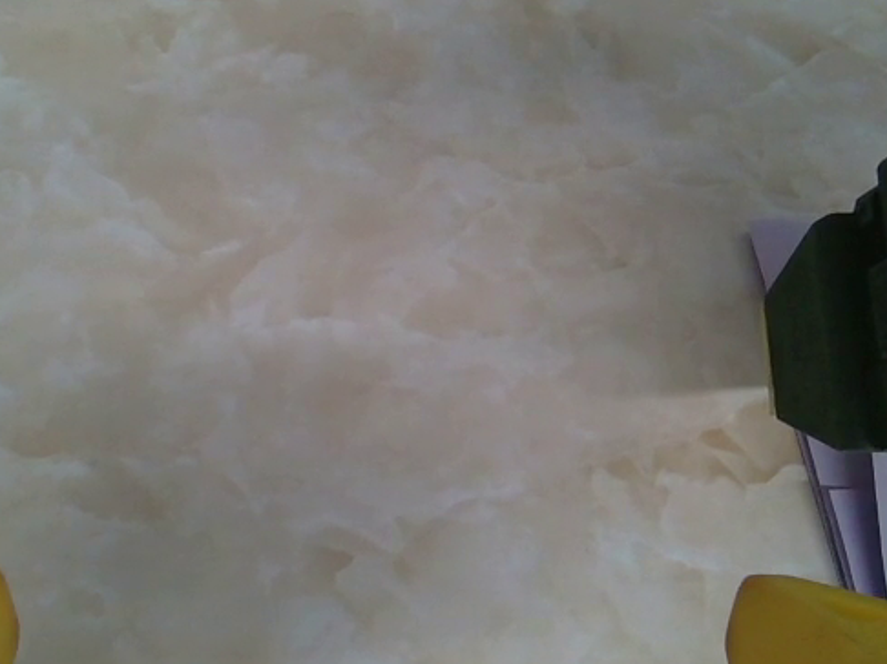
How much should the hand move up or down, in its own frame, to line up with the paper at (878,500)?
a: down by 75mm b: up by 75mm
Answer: a
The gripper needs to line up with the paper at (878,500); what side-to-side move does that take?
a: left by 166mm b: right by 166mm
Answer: b
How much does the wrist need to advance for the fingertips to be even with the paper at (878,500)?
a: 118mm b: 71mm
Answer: a
